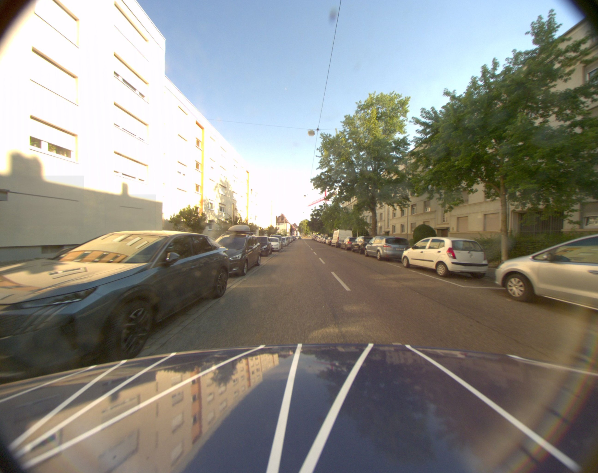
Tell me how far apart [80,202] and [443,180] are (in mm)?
18990

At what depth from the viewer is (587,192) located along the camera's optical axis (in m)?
9.22

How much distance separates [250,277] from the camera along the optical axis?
867cm

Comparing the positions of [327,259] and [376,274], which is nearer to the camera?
[376,274]

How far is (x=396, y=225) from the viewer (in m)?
40.3

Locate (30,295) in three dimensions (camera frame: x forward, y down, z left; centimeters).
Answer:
(220, 59, 282)

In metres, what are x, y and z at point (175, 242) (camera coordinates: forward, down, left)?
(4.00, 0.08, 2.37)

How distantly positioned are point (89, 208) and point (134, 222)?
2977 millimetres

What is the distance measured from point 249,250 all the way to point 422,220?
102 feet

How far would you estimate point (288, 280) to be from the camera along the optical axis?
786cm

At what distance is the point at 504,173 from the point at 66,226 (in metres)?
20.1

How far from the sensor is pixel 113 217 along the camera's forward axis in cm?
1263

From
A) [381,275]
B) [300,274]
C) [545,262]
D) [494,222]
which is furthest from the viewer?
[494,222]

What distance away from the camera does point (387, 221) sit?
4528 cm

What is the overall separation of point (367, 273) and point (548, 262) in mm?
5237

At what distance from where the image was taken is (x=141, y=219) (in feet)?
47.3

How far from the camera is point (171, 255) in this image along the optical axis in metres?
5.22

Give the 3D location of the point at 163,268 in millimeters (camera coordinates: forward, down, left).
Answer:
(3278, 458, 2130)

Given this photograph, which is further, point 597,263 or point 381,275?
point 381,275

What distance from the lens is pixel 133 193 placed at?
43.4ft

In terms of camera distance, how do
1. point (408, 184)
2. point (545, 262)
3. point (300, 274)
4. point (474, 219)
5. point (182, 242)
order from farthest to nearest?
point (408, 184), point (474, 219), point (300, 274), point (545, 262), point (182, 242)

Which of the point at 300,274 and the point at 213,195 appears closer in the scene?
the point at 300,274

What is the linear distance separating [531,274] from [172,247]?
751cm
